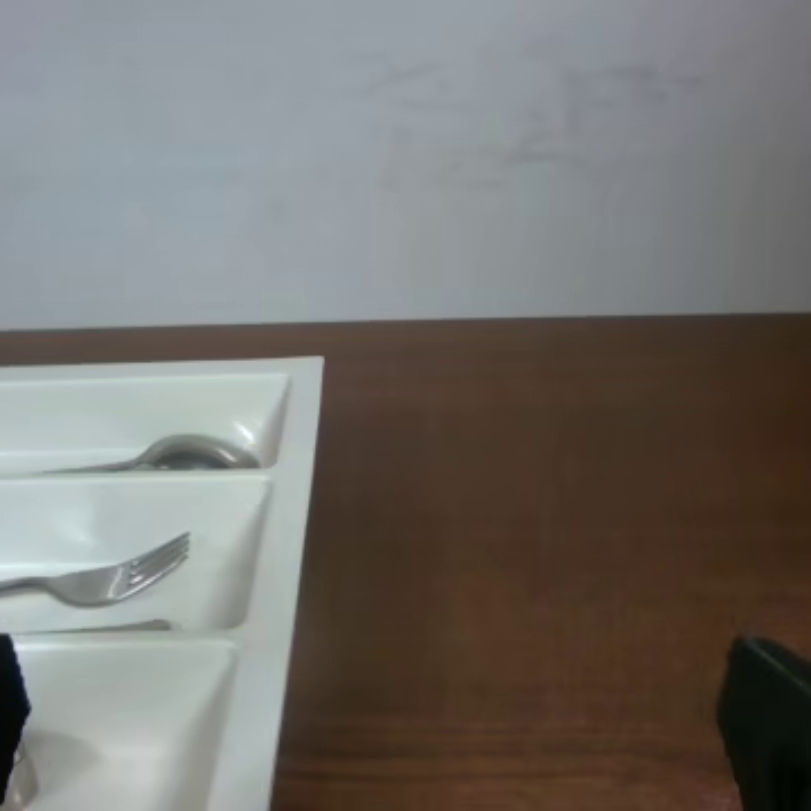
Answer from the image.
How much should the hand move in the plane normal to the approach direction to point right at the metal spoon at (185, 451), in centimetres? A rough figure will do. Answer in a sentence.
In the end effector's frame, pointing the fingers straight at the metal spoon at (185, 451) calls for a shift of 11cm to the left and 13cm down.
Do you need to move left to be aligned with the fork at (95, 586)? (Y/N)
Y.
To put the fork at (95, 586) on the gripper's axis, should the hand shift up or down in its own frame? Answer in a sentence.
In the tool frame, the vertical direction toward the fork at (95, 586) is down.
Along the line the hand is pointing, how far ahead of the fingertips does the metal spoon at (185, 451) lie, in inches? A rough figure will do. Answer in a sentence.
The along-axis distance from the fingertips to the metal spoon at (185, 451) works out to 12in.
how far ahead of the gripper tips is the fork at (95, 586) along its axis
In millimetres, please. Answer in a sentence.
Counting only the direction the gripper points, the fork at (95, 586) is ahead of the jaw tips by 205mm.
